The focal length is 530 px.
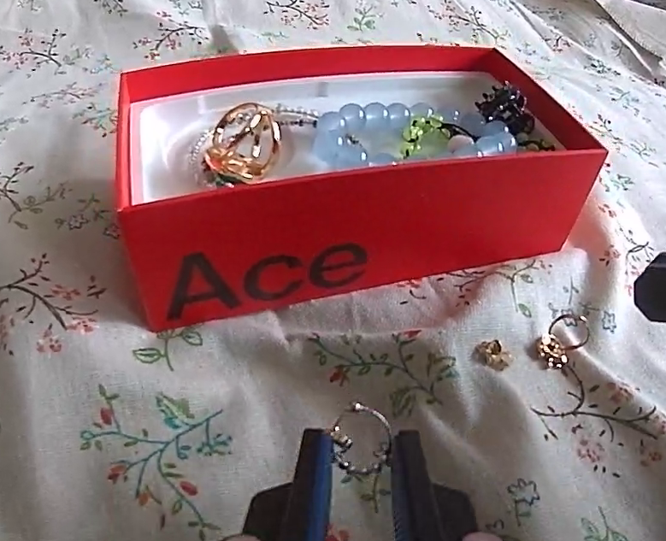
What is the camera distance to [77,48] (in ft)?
1.164

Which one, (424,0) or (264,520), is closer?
(264,520)

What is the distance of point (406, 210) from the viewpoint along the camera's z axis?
176 millimetres

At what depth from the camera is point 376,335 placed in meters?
0.176

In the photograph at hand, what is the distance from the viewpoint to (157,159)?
7.39 inches

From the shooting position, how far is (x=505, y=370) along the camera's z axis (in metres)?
0.173

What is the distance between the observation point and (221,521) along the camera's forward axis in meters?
0.133

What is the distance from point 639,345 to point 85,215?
242 mm

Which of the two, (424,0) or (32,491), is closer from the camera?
(32,491)

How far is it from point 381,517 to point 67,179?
0.200 metres

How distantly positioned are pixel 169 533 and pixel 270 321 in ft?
0.274

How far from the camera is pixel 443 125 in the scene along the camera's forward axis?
208 mm

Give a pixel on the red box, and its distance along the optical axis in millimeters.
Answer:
(347,257), 183 millimeters

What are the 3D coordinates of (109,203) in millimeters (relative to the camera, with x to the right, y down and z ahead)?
(-97, -30, 214)

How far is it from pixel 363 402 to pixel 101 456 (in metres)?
0.086

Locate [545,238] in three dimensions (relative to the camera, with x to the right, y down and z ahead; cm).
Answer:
(9.1, -1.5, 21.3)

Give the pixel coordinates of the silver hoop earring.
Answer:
[360, 441]

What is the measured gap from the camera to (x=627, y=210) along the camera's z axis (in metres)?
0.257

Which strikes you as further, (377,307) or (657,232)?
(657,232)
